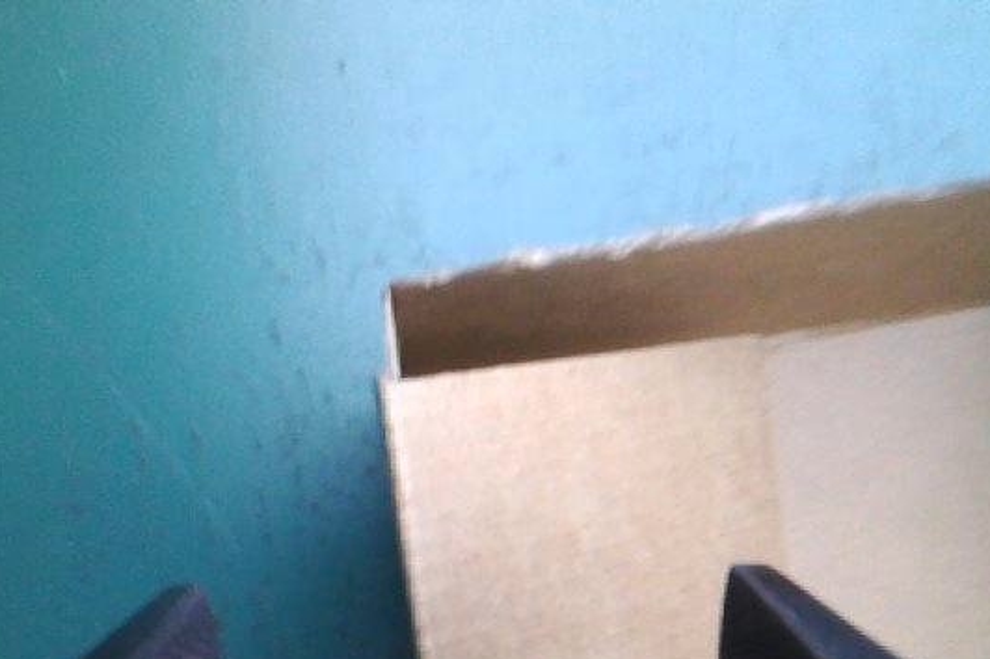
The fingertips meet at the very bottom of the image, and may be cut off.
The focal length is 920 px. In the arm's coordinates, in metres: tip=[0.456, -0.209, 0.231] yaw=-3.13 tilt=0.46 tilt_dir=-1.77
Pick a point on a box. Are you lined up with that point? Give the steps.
Box: pixel (816, 391)
Going straight down, the gripper lands at: (445, 604)
Gap right in the image ≈ 0.123 m
Gap up in the image ≈ 0.047 m
Image right, in the arm's axes = (cos(yaw), sin(yaw)) = (cos(-3.13), sin(-3.13)) = (-1.000, -0.012)
Image up, in the arm's axes = (-sin(yaw), cos(yaw)) = (0.012, -1.000)
Move = gap right * image right + gap up * image up = 0.123 * (-1.000, -0.012) + 0.047 * (0.012, -1.000) = (-0.122, -0.048) m
Goal = tip + move = (0.456, -0.209) + (-0.122, -0.048) = (0.334, -0.257) m
Distance to move = sqrt((-0.122)^2 + (-0.048)^2) = 0.131 m
Lined up (within 0.02 m)? 0.131 >= 0.02, so no
